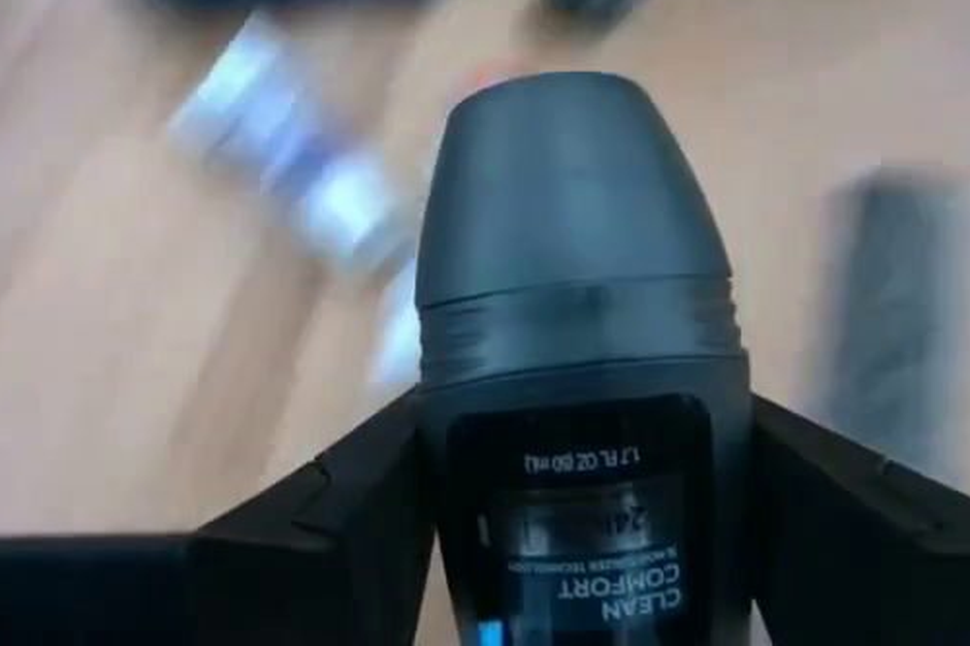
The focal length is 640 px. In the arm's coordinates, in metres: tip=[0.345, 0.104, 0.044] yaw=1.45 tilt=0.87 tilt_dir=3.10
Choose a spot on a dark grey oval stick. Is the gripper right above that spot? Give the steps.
Dark grey oval stick: pixel (581, 280)
Where the gripper would land: (574, 409)
Gap right in the picture ≈ 0.002 m
Gap up in the picture ≈ 0.001 m
Picture right, in the arm's axes = (cos(yaw), sin(yaw)) = (cos(1.45), sin(1.45)) = (0.121, 0.993)
Picture up, in the arm's axes = (-sin(yaw), cos(yaw)) = (-0.993, 0.121)
Move = gap right * picture right + gap up * picture up = 0.002 * (0.121, 0.993) + 0.001 * (-0.993, 0.121) = (-0.001, 0.002) m
Goal = tip + move = (0.345, 0.104) + (-0.001, 0.002) = (0.344, 0.106) m
Distance to move = sqrt((-0.001)^2 + 0.002^2) = 0.002 m
Lined up (within 0.02 m)? 0.002 < 0.02, so yes
